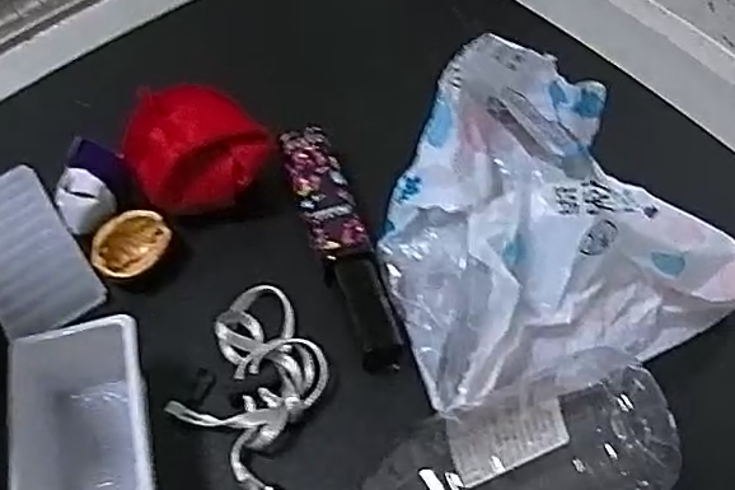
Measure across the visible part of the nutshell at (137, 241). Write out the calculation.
Physical size ≈ 4.1 cm
Opposite edges: (95, 272), (167, 221)
Size in pixels = √((167 − 95)² + (272 − 221)²) = 88 px
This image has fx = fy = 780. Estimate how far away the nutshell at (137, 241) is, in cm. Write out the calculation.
Distance = focal length × physical size ÷ size in pixels = 780 × 4.1 ÷ 88 = 36.3 cm
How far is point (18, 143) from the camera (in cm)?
41.2
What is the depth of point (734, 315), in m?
0.321
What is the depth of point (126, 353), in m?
0.288
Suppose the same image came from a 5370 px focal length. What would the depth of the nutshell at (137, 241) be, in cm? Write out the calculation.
Distance = focal length × physical size ÷ size in pixels = 5370 × 4.1 ÷ 88 = 250.2 cm
